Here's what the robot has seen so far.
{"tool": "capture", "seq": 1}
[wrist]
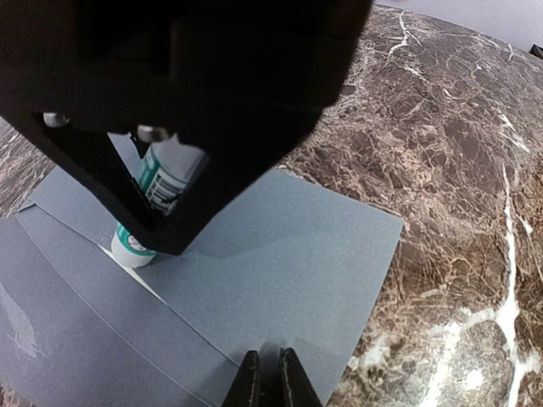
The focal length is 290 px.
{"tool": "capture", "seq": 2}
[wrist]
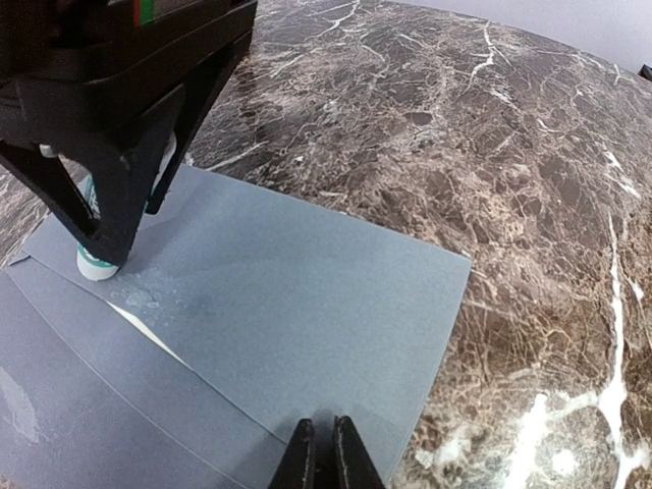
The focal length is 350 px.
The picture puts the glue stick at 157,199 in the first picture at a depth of 81 millimeters.
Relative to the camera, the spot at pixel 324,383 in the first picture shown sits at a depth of 89 millimeters.
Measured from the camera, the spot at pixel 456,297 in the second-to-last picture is 102 millimeters away.
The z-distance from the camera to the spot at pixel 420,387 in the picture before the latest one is 83 millimeters.
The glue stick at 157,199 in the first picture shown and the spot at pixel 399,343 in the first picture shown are 101 millimeters apart.
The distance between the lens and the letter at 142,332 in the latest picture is 123 millimeters.
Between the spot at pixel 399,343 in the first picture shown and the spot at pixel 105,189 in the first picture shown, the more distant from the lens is the spot at pixel 399,343 in the first picture shown.
